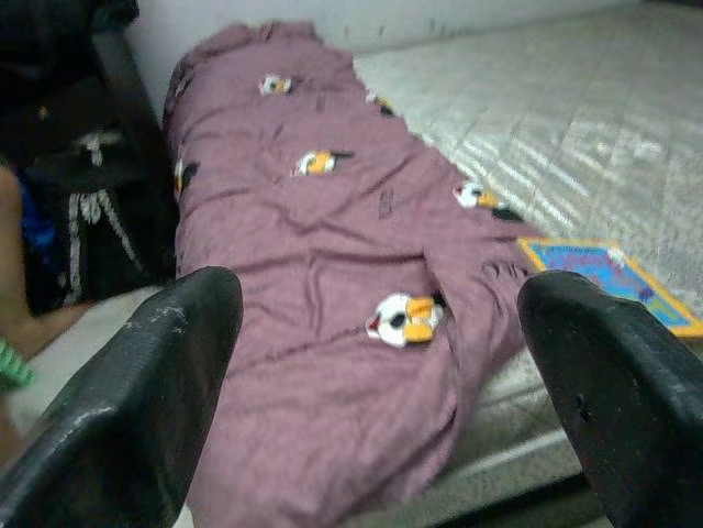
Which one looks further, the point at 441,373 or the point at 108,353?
the point at 441,373

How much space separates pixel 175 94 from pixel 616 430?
145.4cm

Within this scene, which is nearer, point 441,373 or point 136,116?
point 441,373

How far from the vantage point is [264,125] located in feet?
3.37

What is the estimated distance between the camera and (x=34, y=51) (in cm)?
92.0

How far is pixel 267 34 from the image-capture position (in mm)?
1344

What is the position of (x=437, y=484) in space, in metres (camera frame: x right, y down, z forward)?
(0.088, 0.230, 0.461)

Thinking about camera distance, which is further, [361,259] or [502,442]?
[361,259]

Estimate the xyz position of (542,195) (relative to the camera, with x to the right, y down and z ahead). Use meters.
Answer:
(0.318, -0.113, 0.747)

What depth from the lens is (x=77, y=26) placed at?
3.023 feet

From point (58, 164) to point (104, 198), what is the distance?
5.54 inches

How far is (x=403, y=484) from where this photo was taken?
400mm

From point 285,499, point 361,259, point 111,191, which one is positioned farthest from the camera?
point 111,191

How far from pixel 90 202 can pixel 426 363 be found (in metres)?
1.00

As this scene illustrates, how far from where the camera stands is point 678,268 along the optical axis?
583 millimetres

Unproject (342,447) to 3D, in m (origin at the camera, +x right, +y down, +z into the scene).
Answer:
(-0.010, 0.166, 0.399)

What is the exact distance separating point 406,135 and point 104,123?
2.424ft

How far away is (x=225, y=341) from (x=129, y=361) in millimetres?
34

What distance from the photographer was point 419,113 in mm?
1067

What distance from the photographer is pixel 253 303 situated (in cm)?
57.3

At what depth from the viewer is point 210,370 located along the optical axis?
8.5 centimetres

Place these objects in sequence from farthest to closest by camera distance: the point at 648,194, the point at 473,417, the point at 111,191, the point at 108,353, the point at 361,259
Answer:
1. the point at 111,191
2. the point at 648,194
3. the point at 361,259
4. the point at 473,417
5. the point at 108,353

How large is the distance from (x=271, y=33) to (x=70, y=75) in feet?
1.93
